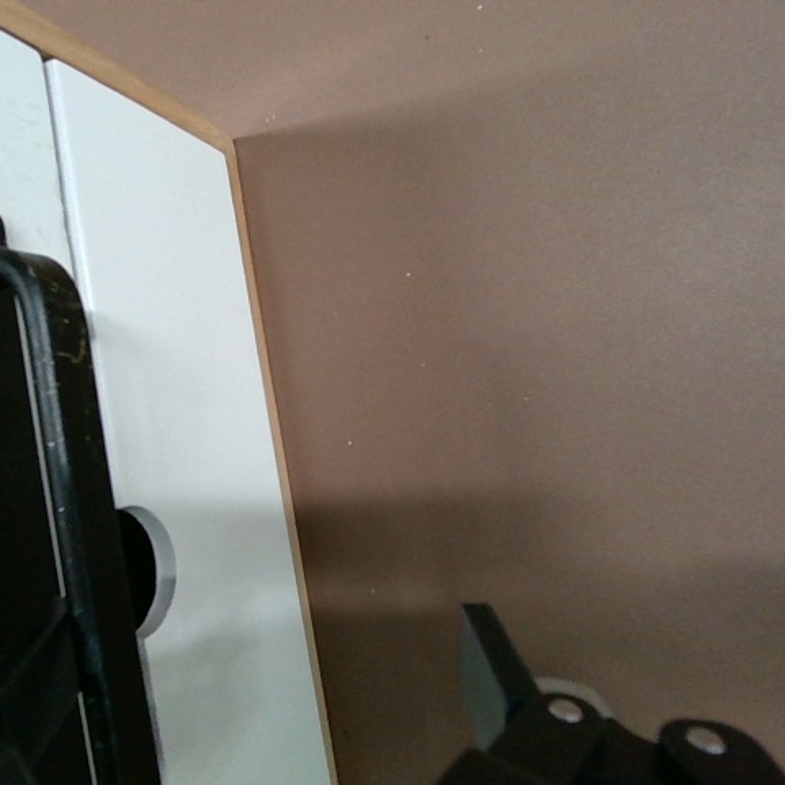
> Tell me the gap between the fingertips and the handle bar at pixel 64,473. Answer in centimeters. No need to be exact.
7 cm
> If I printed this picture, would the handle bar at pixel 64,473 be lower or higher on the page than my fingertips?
higher
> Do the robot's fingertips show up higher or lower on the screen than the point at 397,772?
higher
